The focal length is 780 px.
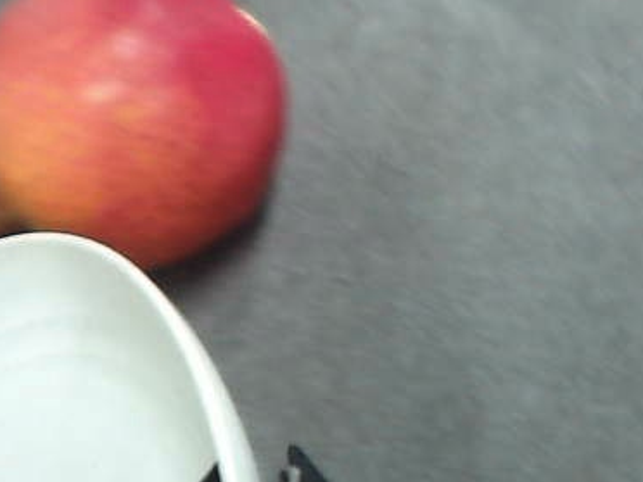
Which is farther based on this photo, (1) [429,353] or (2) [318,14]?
(2) [318,14]

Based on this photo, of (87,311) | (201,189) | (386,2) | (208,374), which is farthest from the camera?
(386,2)

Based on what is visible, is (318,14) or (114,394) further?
(318,14)

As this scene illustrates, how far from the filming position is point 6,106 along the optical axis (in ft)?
0.584

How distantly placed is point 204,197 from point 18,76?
5.0cm

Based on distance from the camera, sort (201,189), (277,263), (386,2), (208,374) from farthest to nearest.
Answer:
1. (386,2)
2. (277,263)
3. (201,189)
4. (208,374)

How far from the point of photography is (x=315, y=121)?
240 mm

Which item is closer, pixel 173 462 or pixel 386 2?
pixel 173 462

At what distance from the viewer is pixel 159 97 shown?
0.174 meters

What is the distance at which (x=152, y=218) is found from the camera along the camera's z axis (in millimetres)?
184

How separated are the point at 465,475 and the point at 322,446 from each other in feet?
0.111

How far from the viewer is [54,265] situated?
0.165 m

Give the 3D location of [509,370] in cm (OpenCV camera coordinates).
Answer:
(4.4, 3.0, 18.6)

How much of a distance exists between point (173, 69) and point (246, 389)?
3.20 inches

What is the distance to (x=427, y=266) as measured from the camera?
20.5 cm

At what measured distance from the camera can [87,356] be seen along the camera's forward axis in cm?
16.6

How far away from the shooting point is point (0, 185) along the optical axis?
0.604 ft

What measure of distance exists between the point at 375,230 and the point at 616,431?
77 mm

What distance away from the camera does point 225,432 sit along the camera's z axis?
101 millimetres

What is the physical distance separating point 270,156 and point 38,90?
0.057 metres

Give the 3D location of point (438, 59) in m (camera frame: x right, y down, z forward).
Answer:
(0.034, -0.054, 0.241)

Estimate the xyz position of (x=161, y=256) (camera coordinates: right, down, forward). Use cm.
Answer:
(-4.1, 0.4, 19.7)

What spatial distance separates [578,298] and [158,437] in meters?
0.104
